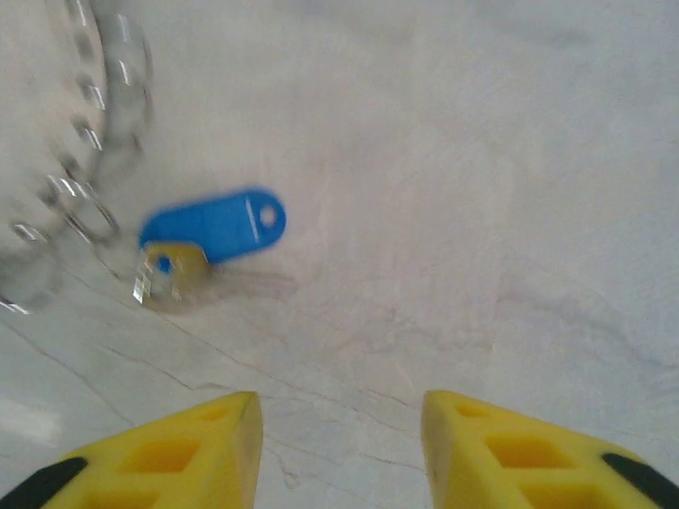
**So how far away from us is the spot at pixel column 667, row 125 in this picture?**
approximately 0.222 m

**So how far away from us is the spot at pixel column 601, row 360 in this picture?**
approximately 0.225 m

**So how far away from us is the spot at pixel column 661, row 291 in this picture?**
approximately 0.237 m

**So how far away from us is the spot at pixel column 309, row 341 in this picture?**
approximately 0.161 m

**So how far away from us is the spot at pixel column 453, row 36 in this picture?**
approximately 0.168 m

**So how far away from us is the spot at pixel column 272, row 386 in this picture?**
approximately 0.158 m

